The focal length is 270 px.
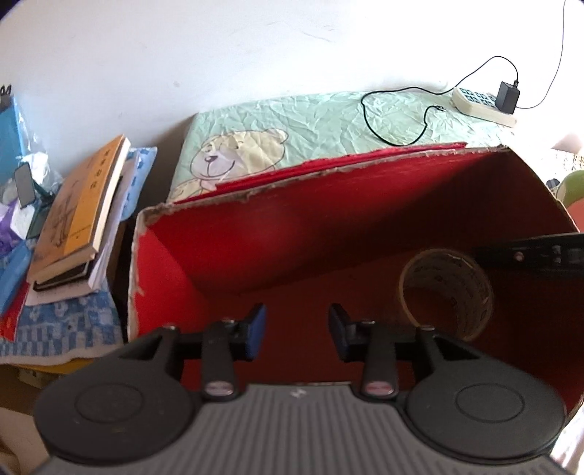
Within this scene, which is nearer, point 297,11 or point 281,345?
point 281,345

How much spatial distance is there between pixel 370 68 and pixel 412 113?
0.135 m

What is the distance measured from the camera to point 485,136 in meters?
0.412

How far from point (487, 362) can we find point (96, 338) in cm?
34.8

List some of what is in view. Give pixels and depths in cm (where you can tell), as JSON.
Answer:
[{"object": "red cardboard box", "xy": [277, 234], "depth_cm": 19.5}, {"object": "power strip", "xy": [482, 103], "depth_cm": 43.5}, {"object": "green bear-print cloth", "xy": [292, 124], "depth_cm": 42.7}, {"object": "black cable", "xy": [392, 144]}]

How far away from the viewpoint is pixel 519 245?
6.08 inches

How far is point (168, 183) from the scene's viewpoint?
0.595 meters

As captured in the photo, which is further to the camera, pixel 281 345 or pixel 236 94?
pixel 236 94

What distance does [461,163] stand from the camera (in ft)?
0.602

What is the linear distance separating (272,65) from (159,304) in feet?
1.580

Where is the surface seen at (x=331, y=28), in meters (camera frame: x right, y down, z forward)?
(0.057, -0.405, 0.395)

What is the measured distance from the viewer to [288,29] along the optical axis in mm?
387

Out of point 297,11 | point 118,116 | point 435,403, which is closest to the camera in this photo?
point 435,403

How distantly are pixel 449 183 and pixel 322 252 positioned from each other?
0.399ft

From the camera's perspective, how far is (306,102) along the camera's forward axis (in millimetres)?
479

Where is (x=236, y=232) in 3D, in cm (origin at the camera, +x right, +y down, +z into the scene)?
(-4.4, -0.7, 18.3)

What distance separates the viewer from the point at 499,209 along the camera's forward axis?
8.15 inches

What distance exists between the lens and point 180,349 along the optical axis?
86 mm
